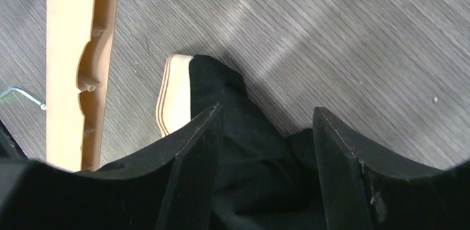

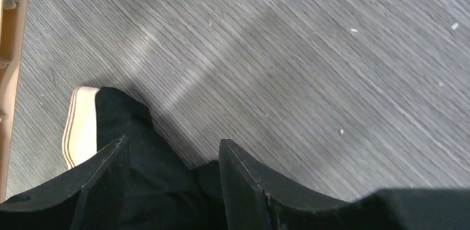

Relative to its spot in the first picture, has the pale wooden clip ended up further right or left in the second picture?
left
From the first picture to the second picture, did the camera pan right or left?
right
